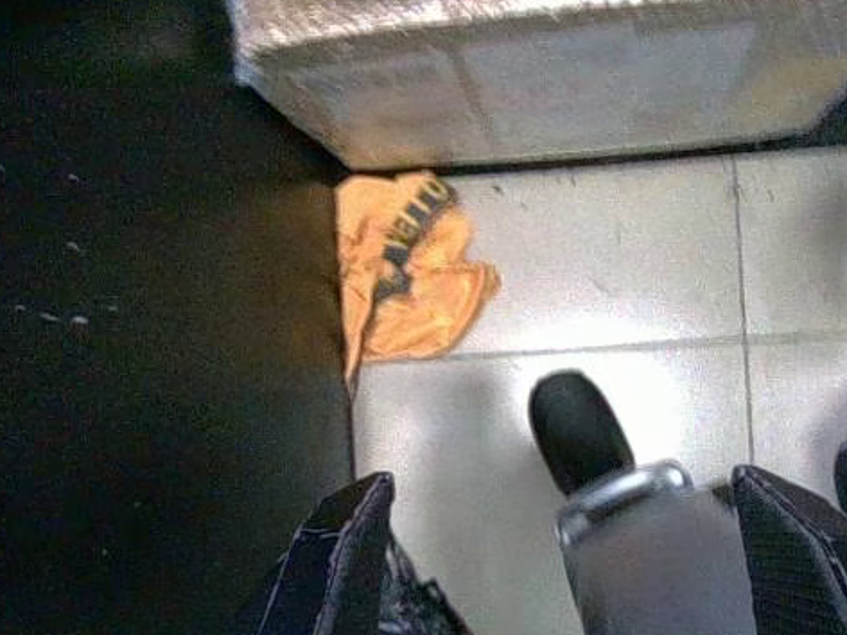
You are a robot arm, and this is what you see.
Estimate depth: the orange cloth near 415,295. Measure in mm. Answer in JSON. Answer: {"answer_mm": 629}
How wide should I open the fingers to get around the orange cloth near 415,295 in mm? Answer in JSON. Answer: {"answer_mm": 130}
